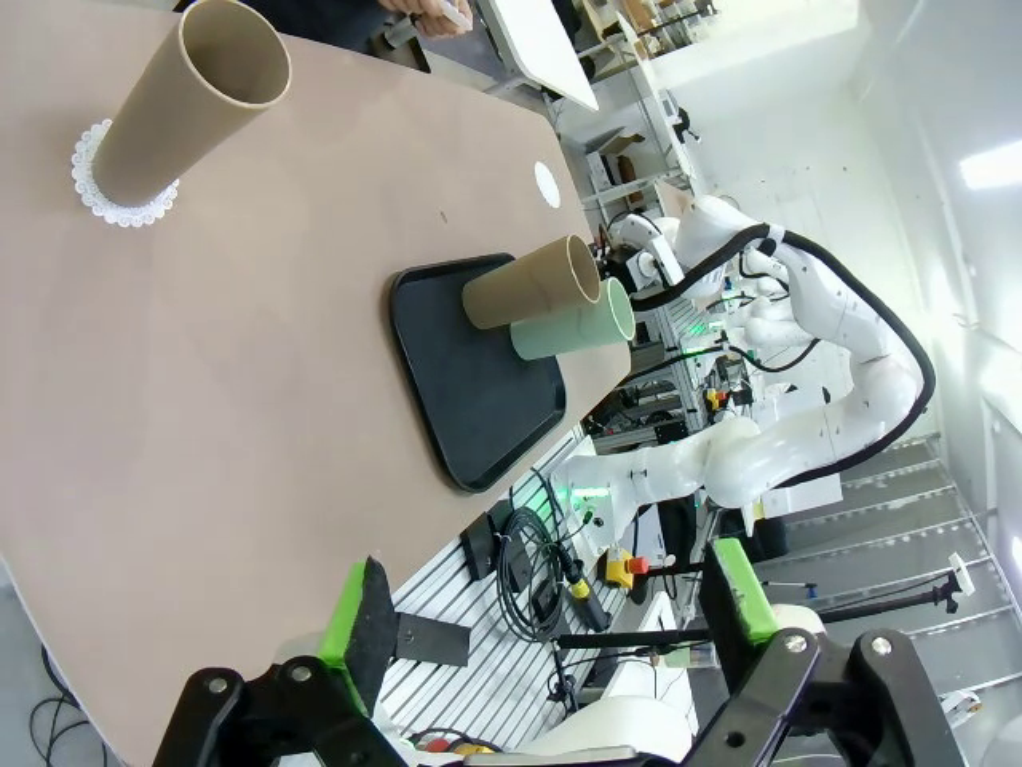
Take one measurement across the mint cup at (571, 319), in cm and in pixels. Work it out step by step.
Actual span: about 17.3 cm
Opposite edges: (509, 332), (630, 307)
Apparent span = sqrt((630 - 509)^2 + (332 - 307)^2) = 124 px
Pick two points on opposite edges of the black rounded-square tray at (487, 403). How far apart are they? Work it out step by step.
Actual span: about 26.4 cm
Opposite edges: (442, 264), (515, 460)
Apparent span = sqrt((515 - 442)^2 + (460 - 264)^2) = 209 px
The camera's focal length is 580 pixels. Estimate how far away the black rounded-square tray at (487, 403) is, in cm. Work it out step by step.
Distance = focal length * actual span / apparent span = 580 * 26.4 / 209 = 73.3 cm
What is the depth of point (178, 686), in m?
0.316
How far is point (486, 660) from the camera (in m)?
0.830
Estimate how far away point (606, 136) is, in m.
4.135
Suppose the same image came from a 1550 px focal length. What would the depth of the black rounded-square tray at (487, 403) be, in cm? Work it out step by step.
Distance = focal length * actual span / apparent span = 1550 * 26.4 / 209 = 195.8 cm
